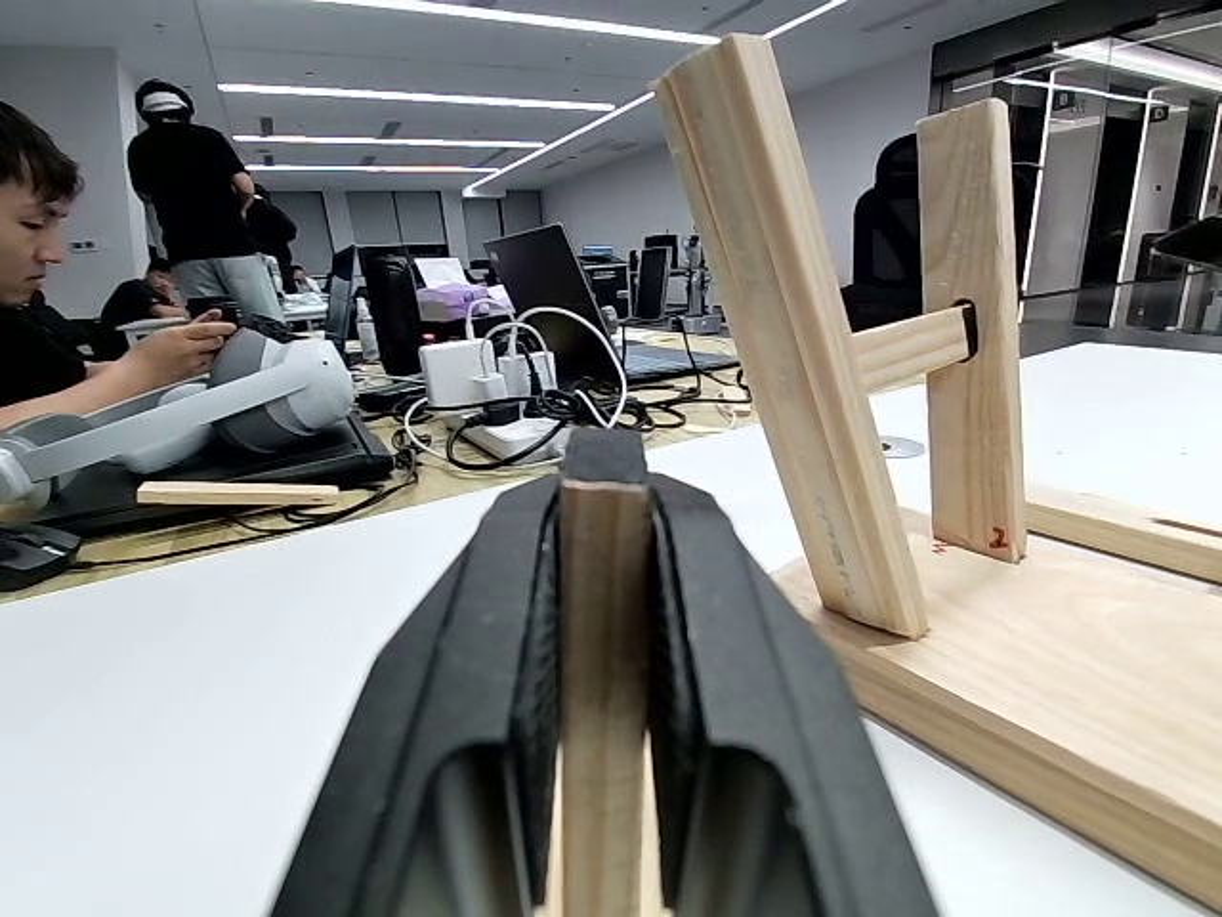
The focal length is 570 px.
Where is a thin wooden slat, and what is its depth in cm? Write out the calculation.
Position in the image: (969, 262)
Edges: (962, 106), (980, 553)
Apparent size = √((980 − 962)² + (553 − 106)²) = 447 px
Physical size ≈ 18.4 cm
Distance from the camera = focal length × physical size / apparent size = 570 × 18.4 / 447 = 23.5 cm
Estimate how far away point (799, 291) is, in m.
0.171
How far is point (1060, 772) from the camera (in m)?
0.156
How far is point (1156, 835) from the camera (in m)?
0.141
